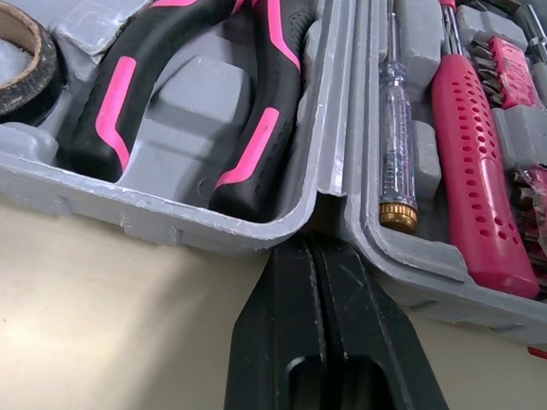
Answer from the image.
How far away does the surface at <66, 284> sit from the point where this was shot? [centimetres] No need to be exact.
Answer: 9 cm.
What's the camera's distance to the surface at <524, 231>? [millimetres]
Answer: 106 mm.
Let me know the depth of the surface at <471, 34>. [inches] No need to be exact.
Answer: 6 in.
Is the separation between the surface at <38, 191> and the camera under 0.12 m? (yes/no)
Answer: Yes.
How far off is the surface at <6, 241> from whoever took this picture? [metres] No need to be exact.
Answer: 0.09 m.
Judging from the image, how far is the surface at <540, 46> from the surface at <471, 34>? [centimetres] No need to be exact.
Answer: 5 cm.
